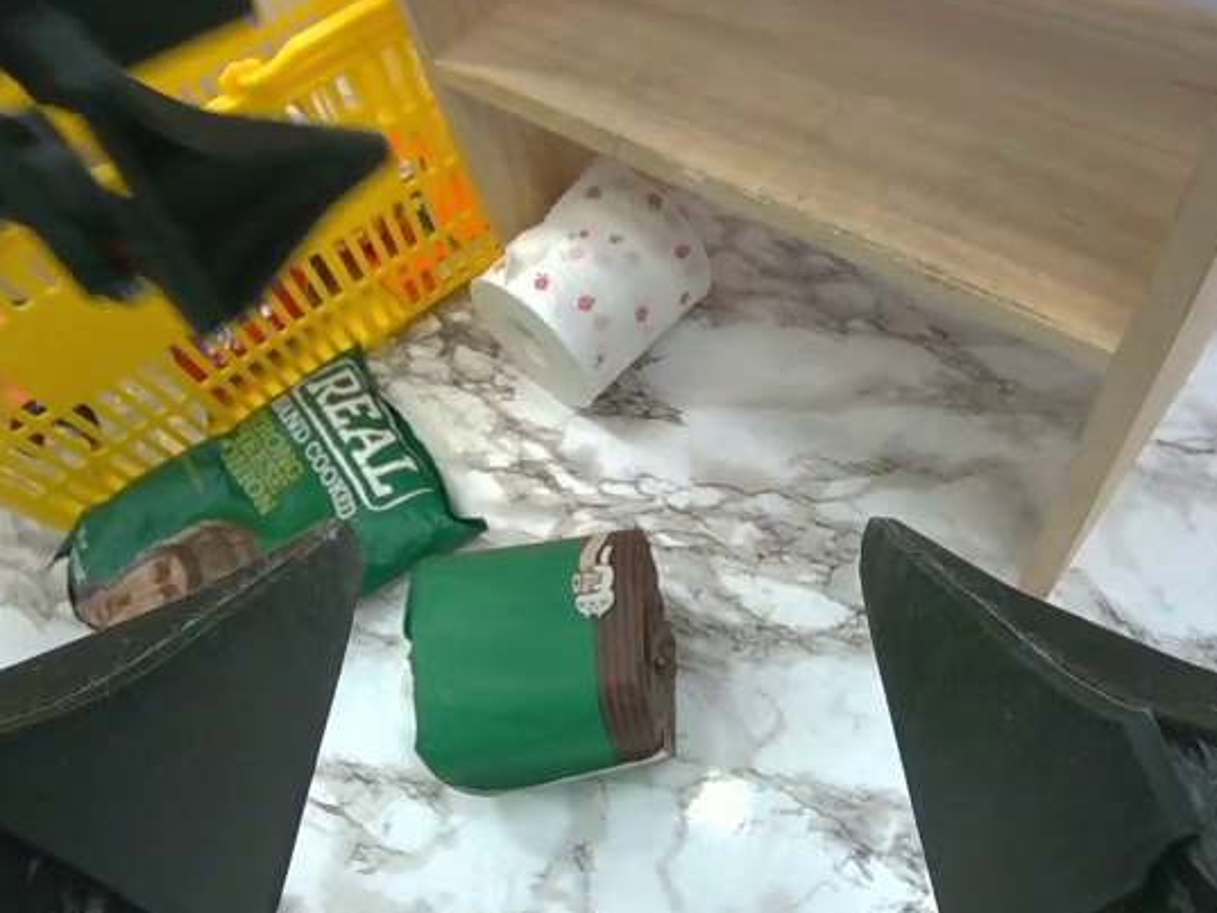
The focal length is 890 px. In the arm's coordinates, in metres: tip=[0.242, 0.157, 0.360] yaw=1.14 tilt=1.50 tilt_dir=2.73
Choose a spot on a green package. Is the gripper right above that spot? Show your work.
Green package: pixel (540, 658)
Spot straight below the gripper: (761, 885)
Gap right in the image: about -0.085 m
Gap up in the image: about 0.080 m
Image right, in the arm's axes = (cos(yaw), sin(yaw)) = (cos(1.14), sin(1.14)) = (0.418, 0.909)
Image up, in the arm's axes = (-sin(yaw), cos(yaw)) = (-0.909, 0.418)
Move = gap right * image right + gap up * image up = -0.085 * (0.418, 0.909) + 0.080 * (-0.909, 0.418) = (-0.108, -0.044) m
New position = tip + move = (0.242, 0.157) + (-0.108, -0.044) = (0.134, 0.113) m
Length of the move = sqrt((-0.108)^2 + (-0.044)^2) = 0.117 m
Lined up (within 0.02 m)? 0.117 >= 0.02, so no
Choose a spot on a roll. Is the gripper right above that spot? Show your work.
Roll: pixel (581, 295)
Spot straight below the gripper: (761, 885)
Gap right in the image: about -0.070 m
Gap up in the image: about 0.289 m
Image right, in the arm's axes = (cos(yaw), sin(yaw)) = (cos(1.14), sin(1.14)) = (0.418, 0.909)
Image up, in the arm's axes = (-sin(yaw), cos(yaw)) = (-0.909, 0.418)
Move = gap right * image right + gap up * image up = -0.070 * (0.418, 0.909) + 0.289 * (-0.909, 0.418) = (-0.292, 0.057) m
New position = tip + move = (0.242, 0.157) + (-0.292, 0.057) = (-0.050, 0.214) m
Length of the move = sqrt((-0.292)^2 + 0.057^2) = 0.298 m
Lined up (within 0.02 m)? 0.298 >= 0.02, so no
